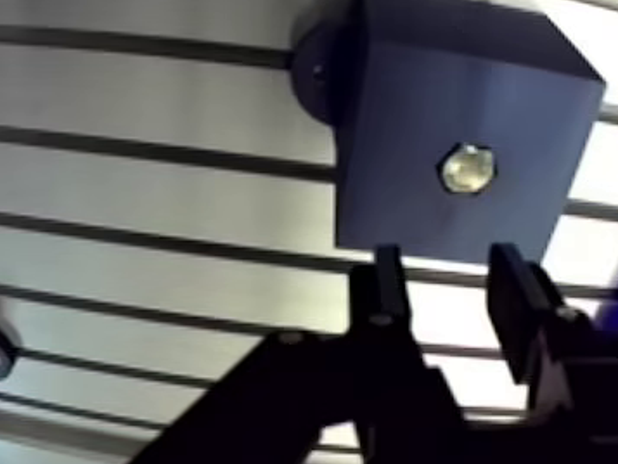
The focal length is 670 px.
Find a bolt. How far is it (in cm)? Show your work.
Location: (468, 163)
Edges: (440, 168), (494, 168)
Apparent span = 494 − 440 = 54 px
Actual span ≈ 1.7 cm
Distance = focal length × actual span / apparent span = 670 × 1.7 / 54 = 21.1 cm
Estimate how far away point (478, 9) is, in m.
0.23
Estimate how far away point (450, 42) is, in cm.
19.2
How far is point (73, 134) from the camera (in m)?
0.28
